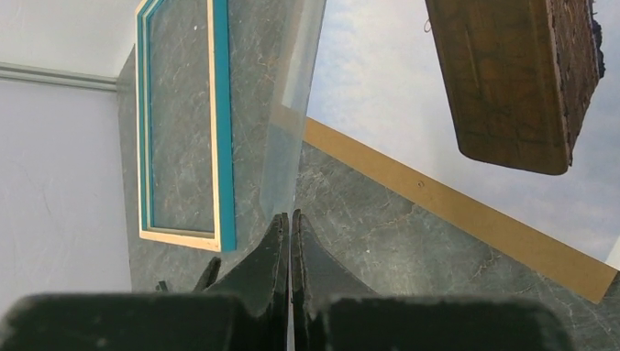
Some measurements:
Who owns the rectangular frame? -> I can't tell who owns the frame from a photo.
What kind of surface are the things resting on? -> A grey, stone-like surface
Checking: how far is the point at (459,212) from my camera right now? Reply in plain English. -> 24.4 cm or so.
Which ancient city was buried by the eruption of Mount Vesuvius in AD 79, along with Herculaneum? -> Pompeii
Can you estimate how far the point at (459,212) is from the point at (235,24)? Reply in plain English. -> About 35.7 cm apart.
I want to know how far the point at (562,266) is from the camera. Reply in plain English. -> I'd estimate 20.1 cm.
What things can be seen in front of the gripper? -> A rectangular frame, a see-through strip, a pale sheet with a tan edge, and a brown block-like object
